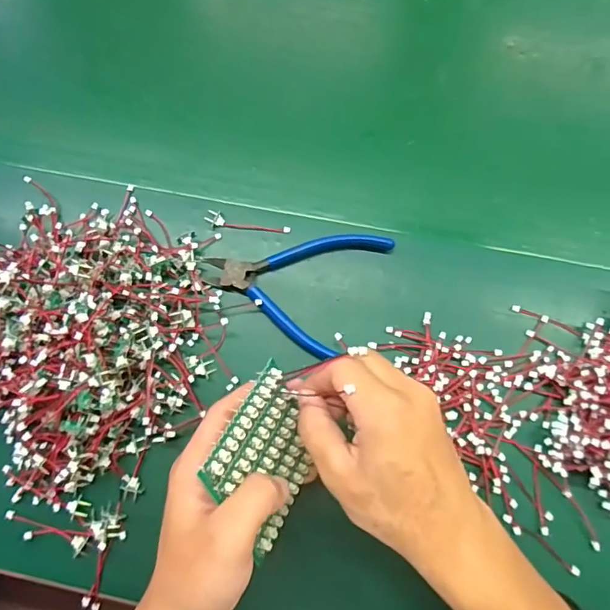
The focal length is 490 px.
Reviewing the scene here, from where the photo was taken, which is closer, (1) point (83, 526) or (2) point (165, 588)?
(2) point (165, 588)

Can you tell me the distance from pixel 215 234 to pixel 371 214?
0.130 metres

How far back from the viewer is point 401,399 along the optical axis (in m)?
0.255

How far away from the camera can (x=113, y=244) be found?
37.4cm

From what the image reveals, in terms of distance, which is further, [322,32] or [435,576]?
[322,32]

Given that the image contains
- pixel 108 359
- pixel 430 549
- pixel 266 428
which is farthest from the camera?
pixel 108 359

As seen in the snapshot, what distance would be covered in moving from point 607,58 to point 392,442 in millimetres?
419

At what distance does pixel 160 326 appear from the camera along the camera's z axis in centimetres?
36.2

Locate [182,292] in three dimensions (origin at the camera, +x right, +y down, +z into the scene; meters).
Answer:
(-0.093, -0.010, 0.372)

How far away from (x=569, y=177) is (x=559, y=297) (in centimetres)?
10.5

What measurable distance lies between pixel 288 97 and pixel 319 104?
2.9 cm

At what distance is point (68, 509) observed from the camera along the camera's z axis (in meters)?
0.346

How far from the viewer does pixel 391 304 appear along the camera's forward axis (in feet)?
1.250

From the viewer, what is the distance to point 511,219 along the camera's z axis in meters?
0.405

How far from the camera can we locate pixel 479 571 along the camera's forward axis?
0.254 meters

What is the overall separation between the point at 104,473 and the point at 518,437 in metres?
0.295

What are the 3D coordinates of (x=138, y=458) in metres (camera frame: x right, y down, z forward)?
(-0.119, 0.109, 0.354)

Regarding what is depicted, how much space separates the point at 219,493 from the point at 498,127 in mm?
360

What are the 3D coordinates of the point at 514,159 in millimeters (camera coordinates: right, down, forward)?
(174, -122, 411)

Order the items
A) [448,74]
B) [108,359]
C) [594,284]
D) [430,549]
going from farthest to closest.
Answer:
1. [448,74]
2. [594,284]
3. [108,359]
4. [430,549]

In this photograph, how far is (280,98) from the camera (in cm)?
43.1

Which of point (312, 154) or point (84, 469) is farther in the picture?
point (312, 154)

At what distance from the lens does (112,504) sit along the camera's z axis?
35.0 cm
